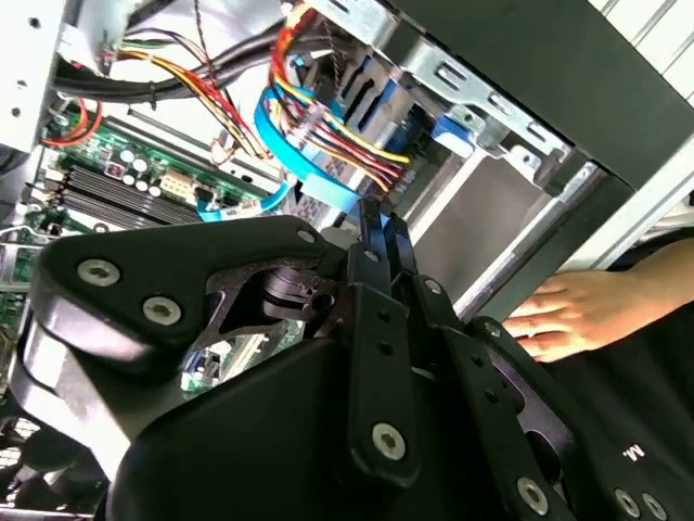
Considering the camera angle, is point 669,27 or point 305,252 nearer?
point 305,252

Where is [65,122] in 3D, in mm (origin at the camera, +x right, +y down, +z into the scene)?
(-180, -88, 273)

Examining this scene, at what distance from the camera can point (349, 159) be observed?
0.567ft

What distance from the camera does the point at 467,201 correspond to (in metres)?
0.275

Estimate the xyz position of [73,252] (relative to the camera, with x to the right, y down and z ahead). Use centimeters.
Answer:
(-4.5, -0.1, 7.0)

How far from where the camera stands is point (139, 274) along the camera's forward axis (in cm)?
7.4

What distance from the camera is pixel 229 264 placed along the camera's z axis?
0.088 metres

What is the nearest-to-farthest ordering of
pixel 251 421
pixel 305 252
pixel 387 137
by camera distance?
pixel 251 421, pixel 305 252, pixel 387 137

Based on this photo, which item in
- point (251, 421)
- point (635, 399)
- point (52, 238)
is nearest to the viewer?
point (251, 421)

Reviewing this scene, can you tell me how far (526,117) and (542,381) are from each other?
0.336 feet

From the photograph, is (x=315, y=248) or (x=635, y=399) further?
(x=635, y=399)

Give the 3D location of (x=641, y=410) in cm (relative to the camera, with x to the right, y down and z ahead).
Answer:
(38.1, 19.6, 54.6)

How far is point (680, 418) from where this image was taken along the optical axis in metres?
0.526

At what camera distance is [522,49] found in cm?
14.3

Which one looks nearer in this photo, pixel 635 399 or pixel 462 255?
pixel 462 255

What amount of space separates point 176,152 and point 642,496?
12.30 inches

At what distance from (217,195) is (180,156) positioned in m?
0.037

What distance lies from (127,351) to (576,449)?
0.090 meters

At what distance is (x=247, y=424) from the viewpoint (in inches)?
2.54

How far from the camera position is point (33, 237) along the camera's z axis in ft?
1.001

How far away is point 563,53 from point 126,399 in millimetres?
164

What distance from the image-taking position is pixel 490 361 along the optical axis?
9.6 centimetres
